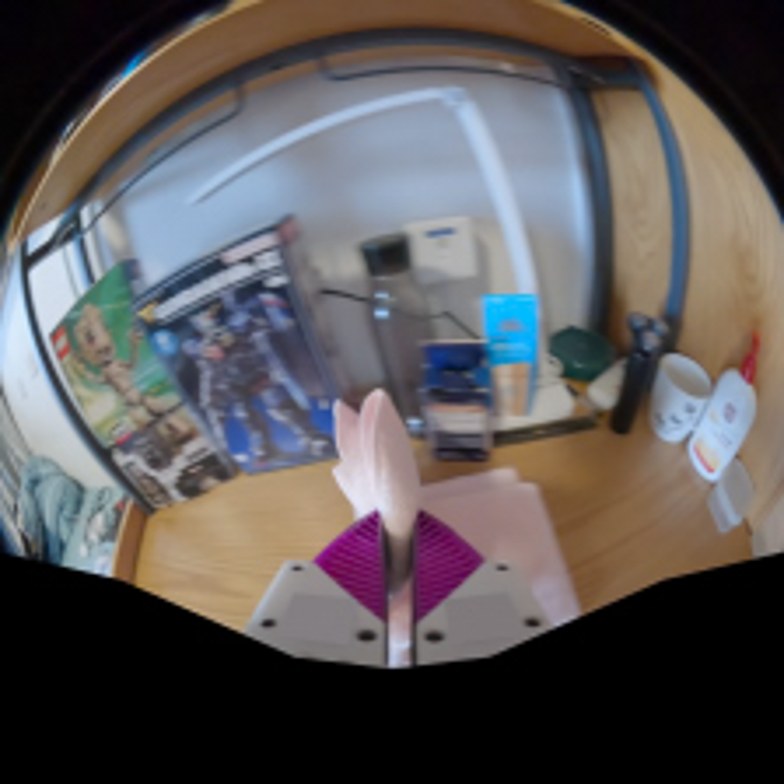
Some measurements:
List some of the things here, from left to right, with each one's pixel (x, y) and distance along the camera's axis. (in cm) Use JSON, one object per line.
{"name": "blue model kit box", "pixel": [232, 327], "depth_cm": 26.8}
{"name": "clear bottle", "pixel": [400, 323], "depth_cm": 31.7}
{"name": "blue model kit box", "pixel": [509, 323], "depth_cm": 29.6}
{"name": "light blue box", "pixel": [509, 323], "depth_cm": 29.6}
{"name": "dark green object", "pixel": [582, 355], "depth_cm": 41.9}

